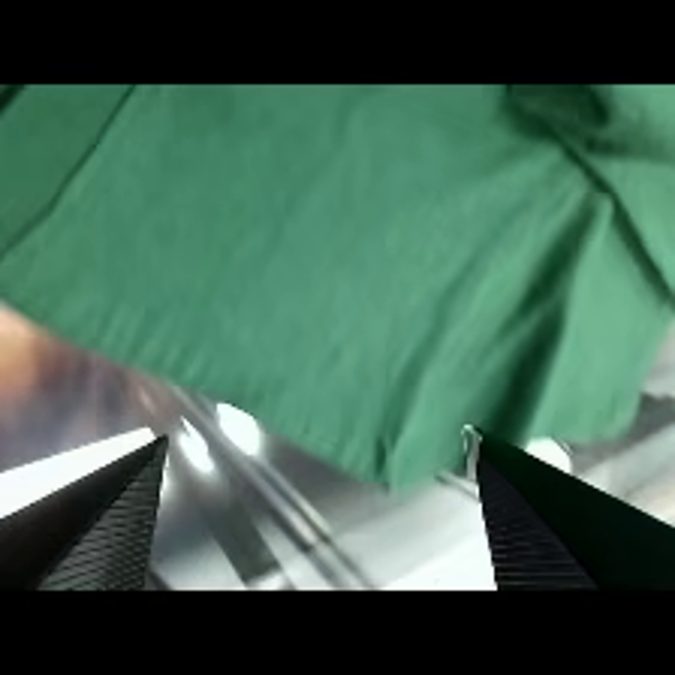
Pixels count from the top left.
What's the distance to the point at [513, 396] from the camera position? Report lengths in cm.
It's 29.5 cm away.
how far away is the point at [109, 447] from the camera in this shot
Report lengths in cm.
It's roughly 20.6 cm from the lens.
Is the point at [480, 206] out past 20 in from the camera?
No.
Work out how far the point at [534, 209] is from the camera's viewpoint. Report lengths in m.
Somewhere near 0.253 m.
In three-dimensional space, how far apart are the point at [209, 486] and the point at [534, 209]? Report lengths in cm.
Roughly 14.7 cm in a straight line.
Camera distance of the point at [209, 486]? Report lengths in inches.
Somewhere near 9.5 in.
